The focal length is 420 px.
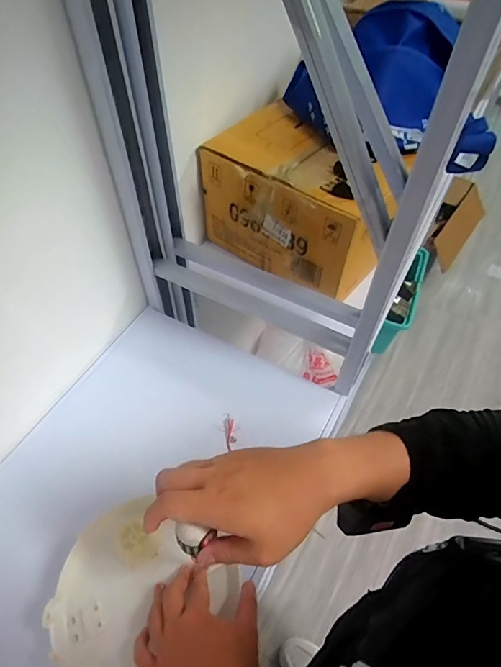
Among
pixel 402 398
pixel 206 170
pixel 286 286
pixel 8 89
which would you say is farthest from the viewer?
pixel 402 398

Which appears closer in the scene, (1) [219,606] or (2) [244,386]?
(1) [219,606]

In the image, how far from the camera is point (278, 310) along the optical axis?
2.282 feet

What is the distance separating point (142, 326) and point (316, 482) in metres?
0.533

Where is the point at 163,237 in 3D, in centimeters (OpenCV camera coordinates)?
(-15.0, -16.4, 72.3)

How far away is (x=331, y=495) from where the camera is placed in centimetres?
32.4

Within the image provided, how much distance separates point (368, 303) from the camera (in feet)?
1.850

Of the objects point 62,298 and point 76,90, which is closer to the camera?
point 76,90

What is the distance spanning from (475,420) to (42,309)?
62.2cm

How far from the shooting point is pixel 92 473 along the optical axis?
69.9 cm

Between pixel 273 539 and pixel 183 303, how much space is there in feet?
2.000

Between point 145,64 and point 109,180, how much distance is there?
0.153m

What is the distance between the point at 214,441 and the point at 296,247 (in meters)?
0.380

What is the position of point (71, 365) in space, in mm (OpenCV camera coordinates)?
(-317, 57, 733)

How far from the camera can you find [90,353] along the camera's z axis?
2.442 feet

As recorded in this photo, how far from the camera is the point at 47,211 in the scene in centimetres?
59.0

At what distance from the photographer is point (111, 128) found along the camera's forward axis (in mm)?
540

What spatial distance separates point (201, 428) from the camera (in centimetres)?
75.0

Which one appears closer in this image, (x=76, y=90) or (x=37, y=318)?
(x=76, y=90)

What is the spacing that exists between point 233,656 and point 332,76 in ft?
1.803

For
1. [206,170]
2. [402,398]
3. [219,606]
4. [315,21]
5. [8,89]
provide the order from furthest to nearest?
[402,398] → [206,170] → [8,89] → [219,606] → [315,21]

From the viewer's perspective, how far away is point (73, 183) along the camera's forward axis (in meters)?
0.584

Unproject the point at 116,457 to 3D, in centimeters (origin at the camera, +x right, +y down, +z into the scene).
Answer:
(-23.5, 21.8, 72.0)
